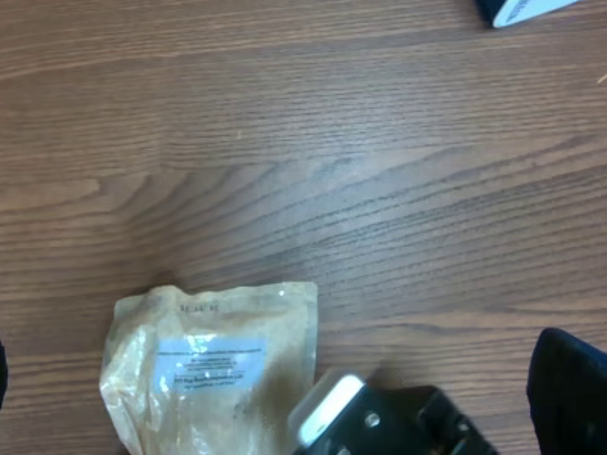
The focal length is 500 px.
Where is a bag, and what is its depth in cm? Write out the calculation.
Pixel: (207, 369)
Opposite edges: (101, 369), (313, 369)
Apparent size = 313 − 101 = 212 px
Actual size ≈ 14.1 cm
Depth = focal length × actual size / apparent size = 500 × 14.1 / 212 = 33.3 cm
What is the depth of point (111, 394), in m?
0.32
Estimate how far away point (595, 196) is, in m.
0.37
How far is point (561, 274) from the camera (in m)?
0.36
